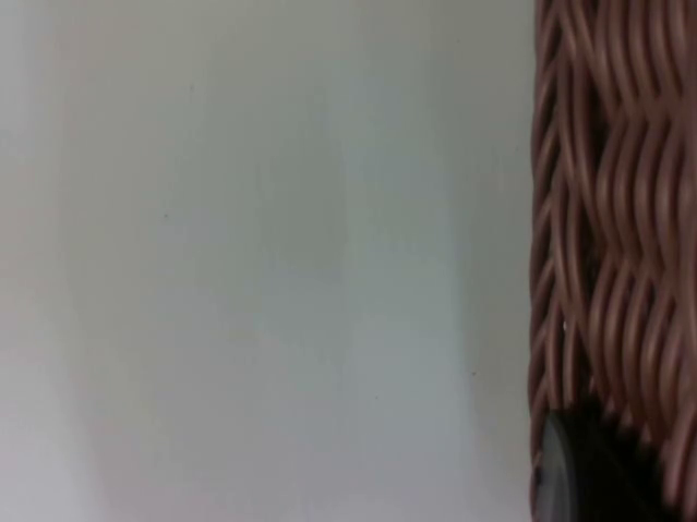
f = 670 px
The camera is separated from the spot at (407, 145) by 25.0 centimeters.
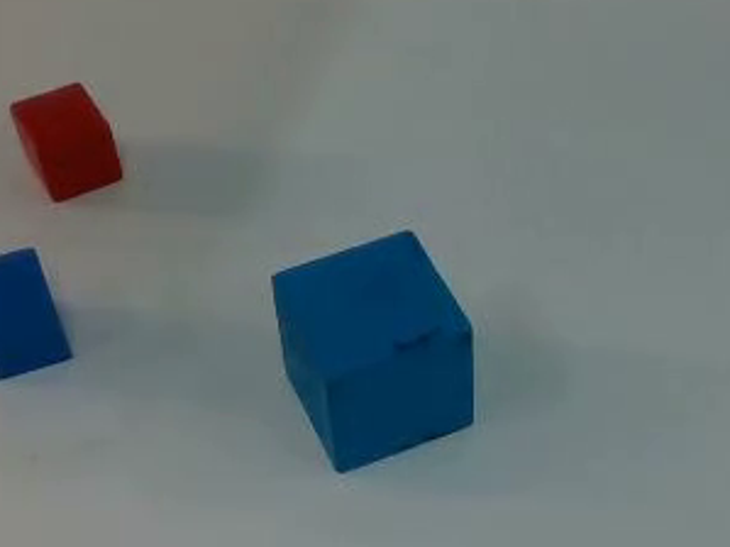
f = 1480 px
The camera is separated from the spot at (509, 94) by 61.6 centimeters.
